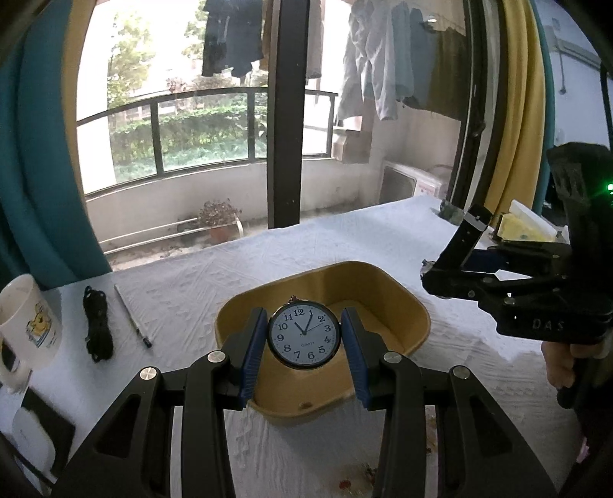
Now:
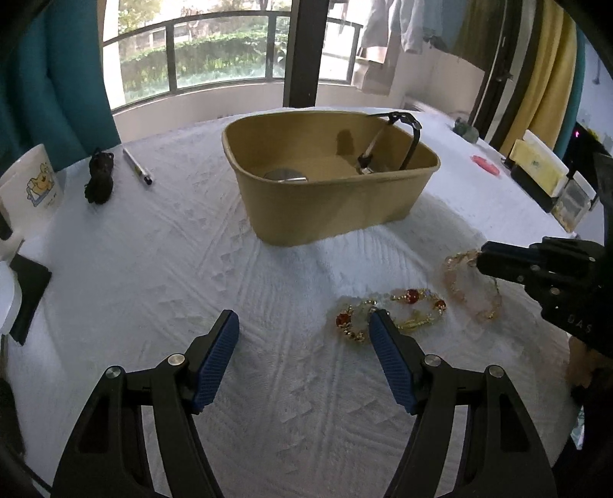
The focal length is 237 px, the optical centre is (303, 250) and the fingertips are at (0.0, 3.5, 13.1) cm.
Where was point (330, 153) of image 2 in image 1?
[320, 306]
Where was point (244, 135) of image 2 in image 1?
[232, 314]
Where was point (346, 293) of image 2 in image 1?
[346, 460]
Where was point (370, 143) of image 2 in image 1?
[359, 297]
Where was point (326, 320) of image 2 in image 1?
[332, 485]
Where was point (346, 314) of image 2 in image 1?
[347, 480]
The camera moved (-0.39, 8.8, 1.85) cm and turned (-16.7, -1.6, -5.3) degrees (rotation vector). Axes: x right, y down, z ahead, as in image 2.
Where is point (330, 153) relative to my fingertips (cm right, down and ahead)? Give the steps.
In image 1: (320, 306)
Lens distortion: too large to triangulate
Estimated depth ≈ 22.9 cm
Right of the camera ≈ 2.8 cm
Down from the camera ≈ -10.1 cm
Offset = (right, down, depth) - fingertips = (2.8, -10.1, 22.9) - (0.0, 3.5, 13.1) = (2.8, -13.6, 9.8) cm
Between the fingers? no
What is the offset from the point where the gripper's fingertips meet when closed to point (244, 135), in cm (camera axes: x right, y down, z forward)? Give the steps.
In image 1: (232, 314)
Lens distortion: too large to triangulate
Estimated depth ≈ 17.8 cm
Right of the camera ≈ -4.9 cm
Down from the camera ≈ -9.7 cm
Offset = (right, down, depth) - fingertips = (-4.9, -9.7, 17.8) - (0.0, 3.5, 13.1) = (-4.9, -13.2, 4.7) cm
Between the fingers? no
